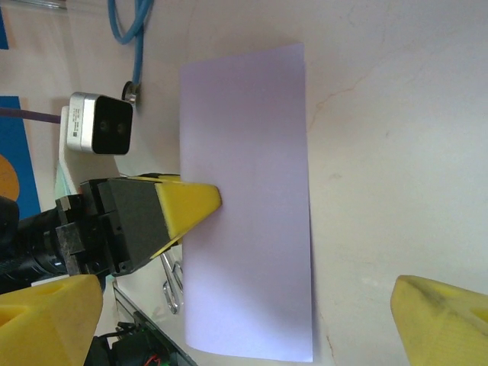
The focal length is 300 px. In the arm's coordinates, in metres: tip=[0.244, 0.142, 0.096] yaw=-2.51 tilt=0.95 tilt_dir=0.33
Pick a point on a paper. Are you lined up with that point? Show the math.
Paper: pixel (242, 140)
Where the gripper would land if lowered straight down: (388, 230)
Gap right in the picture ≈ -0.089 m
Gap up in the picture ≈ 0.037 m
Picture right, in the arm's axes = (cos(yaw), sin(yaw)) = (cos(-2.51), sin(-2.51)) = (-0.807, -0.590)
Picture up, in the arm's axes = (-sin(yaw), cos(yaw)) = (0.590, -0.807)
Move = gap right · picture right + gap up · picture up = -0.089 · (-0.807, -0.590) + 0.037 · (0.590, -0.807) = (0.094, 0.023) m
Goal = tip + move = (0.244, 0.142) + (0.094, 0.023) = (0.338, 0.165) m
Length of the move = √(0.094² + 0.023²) = 0.097 m
Lined up (within 0.02 m)? 0.097 ≥ 0.02, so no
